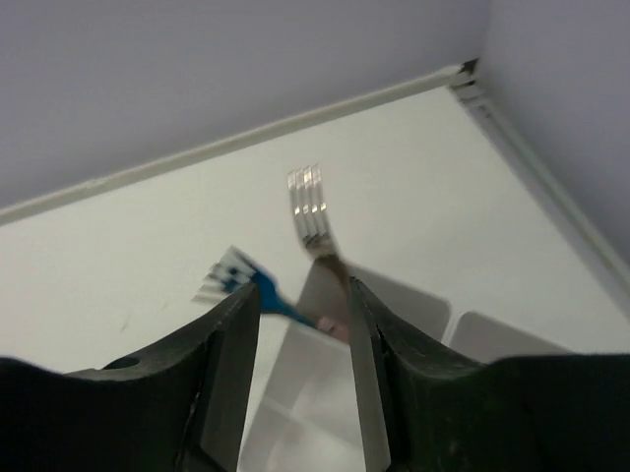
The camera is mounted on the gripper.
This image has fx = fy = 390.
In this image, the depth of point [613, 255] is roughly 0.390 metres.
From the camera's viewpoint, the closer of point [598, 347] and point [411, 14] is point [598, 347].
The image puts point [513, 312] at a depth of 0.353 metres.
